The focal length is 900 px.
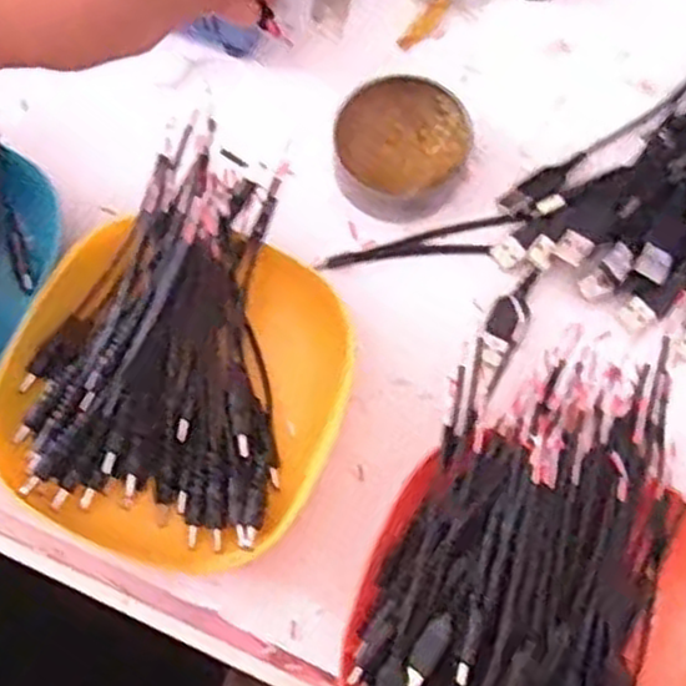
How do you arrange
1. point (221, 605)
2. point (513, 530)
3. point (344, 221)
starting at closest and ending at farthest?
point (513, 530)
point (221, 605)
point (344, 221)

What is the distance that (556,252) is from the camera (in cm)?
39.9

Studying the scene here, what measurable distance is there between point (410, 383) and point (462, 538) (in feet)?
0.27

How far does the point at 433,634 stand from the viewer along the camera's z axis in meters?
0.34

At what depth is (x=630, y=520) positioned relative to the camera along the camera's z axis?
35.7cm

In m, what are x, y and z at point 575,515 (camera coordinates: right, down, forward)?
(0.088, 0.065, 0.353)

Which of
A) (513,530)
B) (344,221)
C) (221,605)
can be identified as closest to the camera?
(513,530)

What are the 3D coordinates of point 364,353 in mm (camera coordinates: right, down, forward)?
(10, 5, 411)

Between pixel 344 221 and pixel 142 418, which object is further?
pixel 344 221

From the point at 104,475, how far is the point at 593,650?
204 mm

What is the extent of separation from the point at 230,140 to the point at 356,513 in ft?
0.61

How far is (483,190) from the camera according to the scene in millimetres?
426

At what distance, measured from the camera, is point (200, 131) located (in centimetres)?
38.7

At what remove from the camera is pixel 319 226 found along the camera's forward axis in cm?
42.2

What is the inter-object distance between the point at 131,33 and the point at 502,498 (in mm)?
215

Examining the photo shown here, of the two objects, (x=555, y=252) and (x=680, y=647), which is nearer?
(x=680, y=647)

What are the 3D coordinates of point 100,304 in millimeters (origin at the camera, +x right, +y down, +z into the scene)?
(-108, -17, 396)

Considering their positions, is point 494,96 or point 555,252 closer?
point 555,252

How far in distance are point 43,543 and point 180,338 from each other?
0.11m

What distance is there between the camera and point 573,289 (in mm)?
407

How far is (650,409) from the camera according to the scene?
35.5cm

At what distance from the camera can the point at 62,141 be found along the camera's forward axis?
45.2cm

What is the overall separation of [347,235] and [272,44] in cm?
10.9
